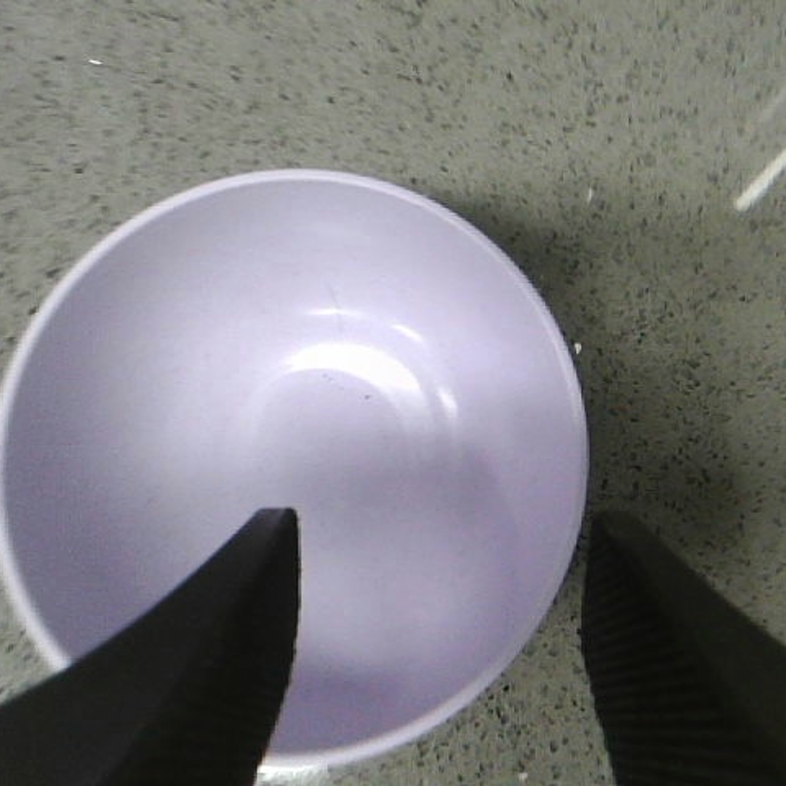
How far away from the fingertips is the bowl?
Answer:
13 centimeters
